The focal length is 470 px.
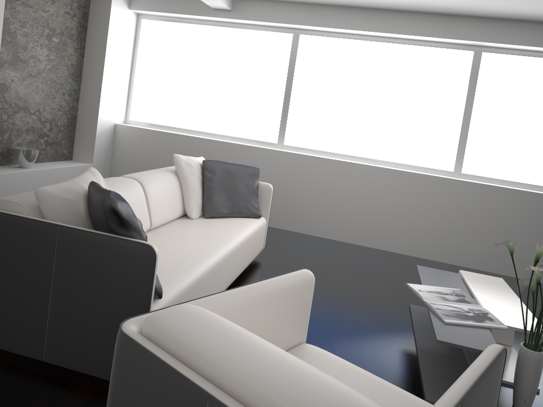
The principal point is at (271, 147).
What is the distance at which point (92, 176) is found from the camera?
2.52 metres

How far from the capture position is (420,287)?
9.46 feet

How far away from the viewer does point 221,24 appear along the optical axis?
557cm

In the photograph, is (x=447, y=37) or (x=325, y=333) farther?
(x=447, y=37)

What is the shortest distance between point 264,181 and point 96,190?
3.17m

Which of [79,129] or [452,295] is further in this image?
[79,129]

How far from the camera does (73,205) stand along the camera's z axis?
2.23m

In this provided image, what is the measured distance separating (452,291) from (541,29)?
2.99 meters

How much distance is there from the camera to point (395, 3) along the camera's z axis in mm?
4588

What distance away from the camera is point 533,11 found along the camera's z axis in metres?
4.20

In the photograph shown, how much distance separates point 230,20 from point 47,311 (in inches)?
160

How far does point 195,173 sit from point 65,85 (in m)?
2.41

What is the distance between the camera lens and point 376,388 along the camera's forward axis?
5.18 feet

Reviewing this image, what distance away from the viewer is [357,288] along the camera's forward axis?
3.66 metres

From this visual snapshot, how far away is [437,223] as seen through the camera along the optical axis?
4.81m

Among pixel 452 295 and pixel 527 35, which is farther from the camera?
pixel 527 35

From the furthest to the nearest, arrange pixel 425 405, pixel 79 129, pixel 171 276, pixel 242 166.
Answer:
1. pixel 79 129
2. pixel 242 166
3. pixel 171 276
4. pixel 425 405

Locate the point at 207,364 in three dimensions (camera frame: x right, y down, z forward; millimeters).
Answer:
(-143, 486, 1045)

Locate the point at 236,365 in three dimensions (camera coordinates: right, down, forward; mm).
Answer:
(-75, 474, 1013)

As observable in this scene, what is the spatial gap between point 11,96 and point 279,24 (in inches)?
112

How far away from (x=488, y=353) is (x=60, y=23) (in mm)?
5011

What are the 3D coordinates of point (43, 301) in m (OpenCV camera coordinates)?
(-0.98, 0.66, 2.00)

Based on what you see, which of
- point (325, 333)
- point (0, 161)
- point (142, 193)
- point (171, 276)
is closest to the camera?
point (171, 276)
